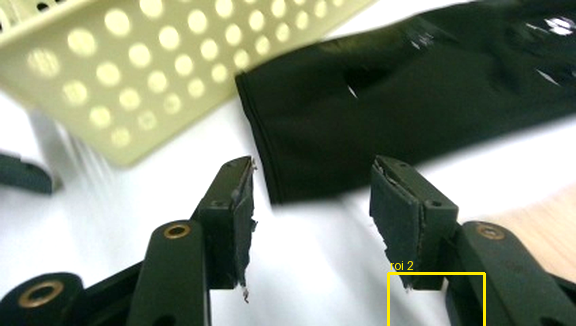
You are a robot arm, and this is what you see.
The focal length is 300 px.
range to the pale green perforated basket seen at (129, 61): 13 cm
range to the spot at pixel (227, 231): 7 cm
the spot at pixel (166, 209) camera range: 15 cm
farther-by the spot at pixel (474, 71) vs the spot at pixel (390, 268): 3 cm
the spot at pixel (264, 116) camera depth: 15 cm
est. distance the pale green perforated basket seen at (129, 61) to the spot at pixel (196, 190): 7 cm
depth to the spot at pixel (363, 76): 16 cm
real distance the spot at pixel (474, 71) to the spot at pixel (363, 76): 6 cm
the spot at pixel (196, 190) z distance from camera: 15 cm
